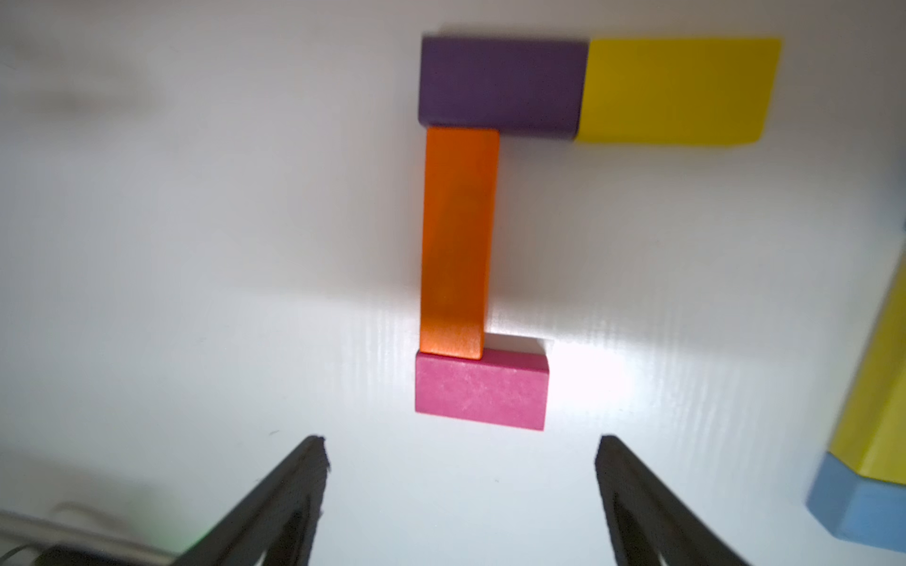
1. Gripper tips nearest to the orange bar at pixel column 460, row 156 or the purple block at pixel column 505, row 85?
the orange bar
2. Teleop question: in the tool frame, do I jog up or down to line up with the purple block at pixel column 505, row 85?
up
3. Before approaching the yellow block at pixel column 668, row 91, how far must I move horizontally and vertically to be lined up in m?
right by 0.074 m; up by 0.093 m
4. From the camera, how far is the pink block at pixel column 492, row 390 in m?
0.140 m
